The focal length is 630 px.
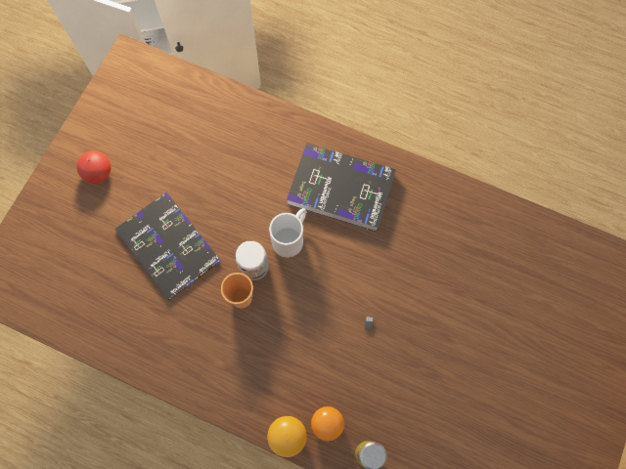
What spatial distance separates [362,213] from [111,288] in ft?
1.996

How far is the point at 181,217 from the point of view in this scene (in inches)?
58.89

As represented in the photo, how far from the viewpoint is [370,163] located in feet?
4.990

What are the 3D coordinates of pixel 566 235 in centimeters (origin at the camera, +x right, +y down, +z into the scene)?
(60.6, 0.4, 150.8)

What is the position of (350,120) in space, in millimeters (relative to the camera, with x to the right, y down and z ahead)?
(147, -446, 2470)

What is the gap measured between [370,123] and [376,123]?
0.023m

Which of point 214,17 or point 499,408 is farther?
point 214,17

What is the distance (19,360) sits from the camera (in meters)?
2.185

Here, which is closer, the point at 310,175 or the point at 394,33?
the point at 310,175

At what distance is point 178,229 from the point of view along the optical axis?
1.487 metres

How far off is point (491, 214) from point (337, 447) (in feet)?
2.143

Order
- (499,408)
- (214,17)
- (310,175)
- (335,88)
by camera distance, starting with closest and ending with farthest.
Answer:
(499,408) → (310,175) → (214,17) → (335,88)

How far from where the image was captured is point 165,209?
1501 millimetres

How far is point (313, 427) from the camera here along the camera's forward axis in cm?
132.7

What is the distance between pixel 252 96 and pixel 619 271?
3.234 ft

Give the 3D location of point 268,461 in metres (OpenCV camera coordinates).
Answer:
(-0.148, 0.755, 2.097)

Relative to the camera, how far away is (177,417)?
84.05 inches

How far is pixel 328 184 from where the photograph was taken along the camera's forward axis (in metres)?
1.504

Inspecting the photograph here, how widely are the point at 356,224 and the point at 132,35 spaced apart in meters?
0.889

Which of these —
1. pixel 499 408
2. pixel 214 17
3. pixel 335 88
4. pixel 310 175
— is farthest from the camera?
pixel 335 88

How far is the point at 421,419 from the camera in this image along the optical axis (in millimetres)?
1380

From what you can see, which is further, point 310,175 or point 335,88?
point 335,88

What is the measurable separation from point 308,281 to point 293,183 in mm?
238
